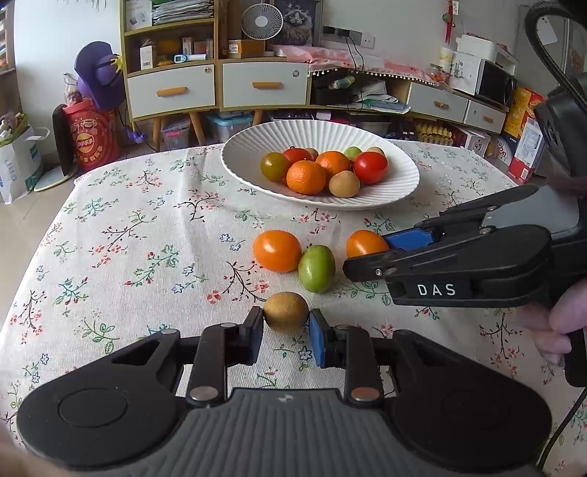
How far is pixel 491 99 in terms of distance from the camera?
1133mm

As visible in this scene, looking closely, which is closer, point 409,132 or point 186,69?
point 186,69

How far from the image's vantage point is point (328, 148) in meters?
0.33

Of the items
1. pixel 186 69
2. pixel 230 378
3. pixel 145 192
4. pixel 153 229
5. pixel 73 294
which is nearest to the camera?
pixel 230 378

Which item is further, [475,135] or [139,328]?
[475,135]

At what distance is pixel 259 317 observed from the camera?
13.2 centimetres

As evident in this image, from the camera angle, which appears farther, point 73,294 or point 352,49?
point 352,49

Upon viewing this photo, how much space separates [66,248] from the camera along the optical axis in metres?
0.21

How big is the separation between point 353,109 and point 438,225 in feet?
3.75

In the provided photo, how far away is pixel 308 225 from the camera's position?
247mm

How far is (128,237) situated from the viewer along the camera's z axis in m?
0.23

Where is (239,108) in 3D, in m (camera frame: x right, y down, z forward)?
(-0.193, -0.593, 1.019)

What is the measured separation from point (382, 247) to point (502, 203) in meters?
0.10

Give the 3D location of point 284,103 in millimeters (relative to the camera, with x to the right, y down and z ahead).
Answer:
(-5, -630, 1045)

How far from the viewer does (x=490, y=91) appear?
1087mm

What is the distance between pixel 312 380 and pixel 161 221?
19.4 cm

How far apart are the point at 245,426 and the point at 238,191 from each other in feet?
0.85

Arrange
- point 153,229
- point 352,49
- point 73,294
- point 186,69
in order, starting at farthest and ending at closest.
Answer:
point 352,49 > point 186,69 > point 153,229 > point 73,294

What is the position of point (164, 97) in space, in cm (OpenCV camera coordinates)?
(-47.9, -61.1, 88.8)

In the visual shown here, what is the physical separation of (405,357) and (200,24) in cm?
122.3

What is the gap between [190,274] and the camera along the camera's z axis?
199 millimetres

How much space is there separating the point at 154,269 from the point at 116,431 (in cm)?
17.6

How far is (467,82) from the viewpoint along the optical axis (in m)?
1.11
